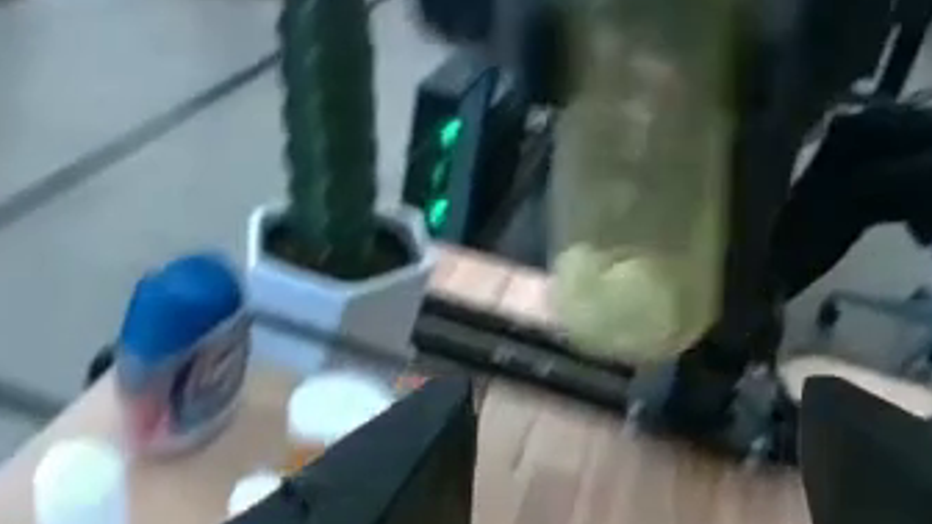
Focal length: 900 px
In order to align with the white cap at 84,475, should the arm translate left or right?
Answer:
left
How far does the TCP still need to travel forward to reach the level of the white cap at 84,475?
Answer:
~8.2in
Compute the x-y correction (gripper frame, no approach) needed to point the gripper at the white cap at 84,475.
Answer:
left: 8.1in; down: 5.8in
